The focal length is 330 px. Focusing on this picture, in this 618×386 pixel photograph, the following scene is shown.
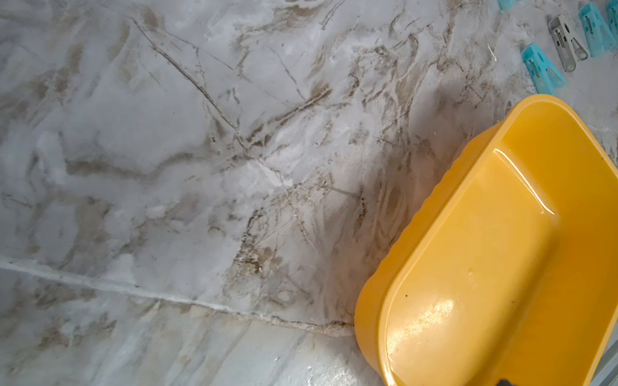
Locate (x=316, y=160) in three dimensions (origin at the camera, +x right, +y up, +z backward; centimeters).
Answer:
(0.7, 2.2, -25.3)

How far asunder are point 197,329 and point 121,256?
0.203 ft

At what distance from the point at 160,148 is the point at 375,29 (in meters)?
0.193

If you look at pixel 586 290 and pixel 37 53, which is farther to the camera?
pixel 586 290

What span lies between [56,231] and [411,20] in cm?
30.3

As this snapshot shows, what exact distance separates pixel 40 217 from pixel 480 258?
1.035 feet

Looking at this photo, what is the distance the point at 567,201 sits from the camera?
0.944 ft

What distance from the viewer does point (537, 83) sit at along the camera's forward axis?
1.082 feet

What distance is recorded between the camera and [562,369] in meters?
0.239

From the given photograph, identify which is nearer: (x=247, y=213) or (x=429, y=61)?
(x=247, y=213)

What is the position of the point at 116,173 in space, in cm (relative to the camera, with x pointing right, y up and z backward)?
(-11.7, 1.1, -21.7)

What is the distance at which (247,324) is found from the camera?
22.2 centimetres

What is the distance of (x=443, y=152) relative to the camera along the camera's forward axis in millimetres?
286

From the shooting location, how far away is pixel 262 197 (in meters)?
0.238

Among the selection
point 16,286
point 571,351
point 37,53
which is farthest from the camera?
point 571,351

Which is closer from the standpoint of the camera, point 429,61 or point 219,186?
point 219,186

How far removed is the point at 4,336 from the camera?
19.0 cm

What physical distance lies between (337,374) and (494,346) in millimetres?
145

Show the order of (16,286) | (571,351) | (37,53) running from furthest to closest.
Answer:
1. (571,351)
2. (37,53)
3. (16,286)

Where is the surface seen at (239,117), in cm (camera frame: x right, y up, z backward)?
(-4.8, 4.8, -24.3)

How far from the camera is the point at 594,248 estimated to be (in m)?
0.275

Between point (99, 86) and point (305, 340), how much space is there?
20.3cm

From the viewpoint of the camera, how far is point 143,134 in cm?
22.5
